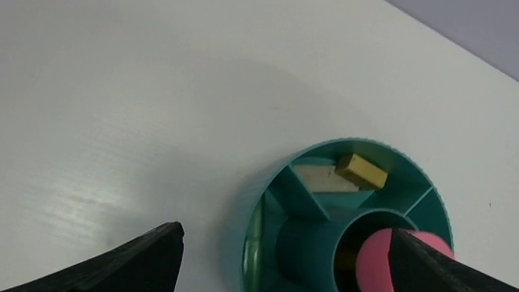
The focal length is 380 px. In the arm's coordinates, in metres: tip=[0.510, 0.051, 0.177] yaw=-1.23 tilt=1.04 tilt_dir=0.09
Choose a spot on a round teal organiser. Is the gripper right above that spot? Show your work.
Round teal organiser: at (289, 233)
Spot straight below the gripper: (242, 234)
Gap right in the picture ≈ 0.045 m
Gap up in the picture ≈ 0.001 m
Picture right, in the arm's axes = (cos(yaw), sin(yaw)) = (cos(-1.23), sin(-1.23)) = (0.334, -0.942)
Picture up, in the arm's axes = (-sin(yaw), cos(yaw)) = (0.942, 0.334)
Move = gap right · picture right + gap up · picture up = 0.045 · (0.334, -0.942) + 0.001 · (0.942, 0.334) = (0.016, -0.042) m
Goal = tip + move = (0.510, 0.051) + (0.016, -0.042) = (0.526, 0.009) m
Distance to move = √(0.016² + (-0.042)²) = 0.045 m
Lined up (within 0.02 m)? 0.045 ≥ 0.02, so no
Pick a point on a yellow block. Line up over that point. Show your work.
Yellow block: at (355, 169)
Spot straight below the gripper: (242, 234)
Gap right in the picture ≈ 0.088 m
Gap up in the picture ≈ 0.046 m
Picture right, in the arm's axes = (cos(yaw), sin(yaw)) = (cos(-1.23), sin(-1.23)) = (0.334, -0.942)
Picture up, in the arm's axes = (-sin(yaw), cos(yaw)) = (0.942, 0.334)
Move = gap right · picture right + gap up · picture up = 0.088 · (0.334, -0.942) + 0.046 · (0.942, 0.334) = (0.073, -0.068) m
Goal = tip + move = (0.510, 0.051) + (0.073, -0.068) = (0.583, -0.017) m
Distance to move = √(0.073² + (-0.068)²) = 0.100 m
Lined up already (within 0.02 m)? 0.100 ≥ 0.02, so no
